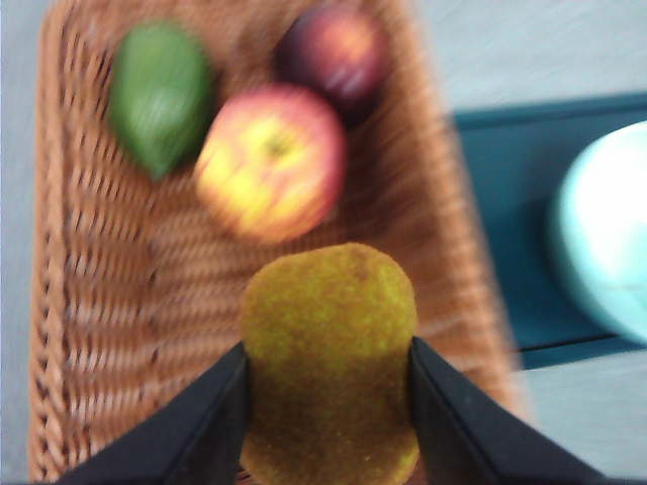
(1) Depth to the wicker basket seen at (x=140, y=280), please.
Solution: 23.7 cm
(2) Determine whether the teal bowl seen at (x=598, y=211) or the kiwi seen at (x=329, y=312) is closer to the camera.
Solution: The kiwi
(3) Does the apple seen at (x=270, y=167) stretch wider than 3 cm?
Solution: Yes
